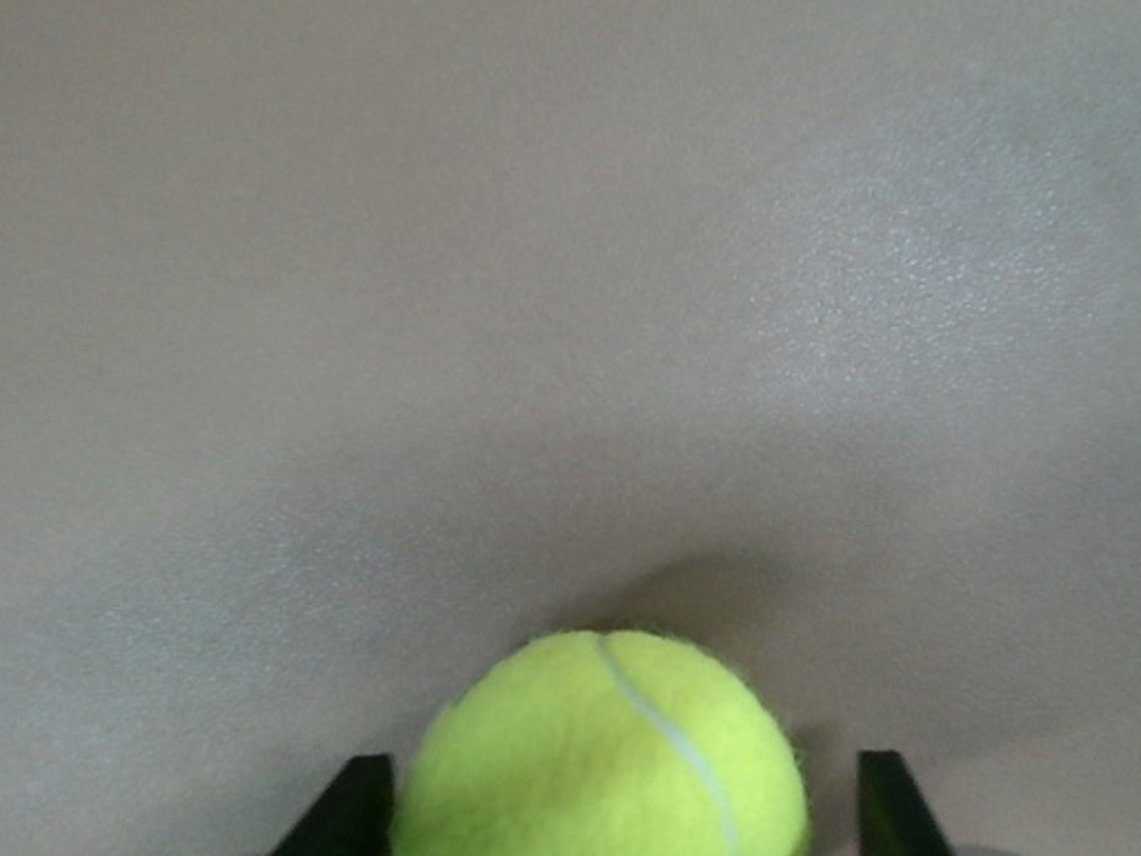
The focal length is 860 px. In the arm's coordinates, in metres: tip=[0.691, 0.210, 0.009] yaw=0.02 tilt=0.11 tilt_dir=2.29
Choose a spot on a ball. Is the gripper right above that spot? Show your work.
Ball: at (601, 812)
Going straight down, the gripper lands at: (627, 774)
Gap right in the image ≈ 0.002 m
Gap up in the image ≈ 0.012 m (as if seen from straight overhead; perspective puts the point's pixel below the landing spot)
Image right, in the arm's axes = (cos(yaw), sin(yaw)) = (cos(0.02), sin(0.02)) = (1.000, 0.020)
Image up, in the arm's axes = (-sin(yaw), cos(yaw)) = (-0.020, 1.000)
Move = gap right · image right + gap up · image up = 0.002 · (1.000, 0.020) + 0.012 · (-0.020, 1.000) = (0.002, 0.012) m
Goal = tip + move = (0.691, 0.210) + (0.002, 0.012) = (0.693, 0.222) m
Distance to move = √(0.002² + 0.012²) = 0.012 m
Lined up (within 0.02 m)? 0.012 < 0.02, so yes
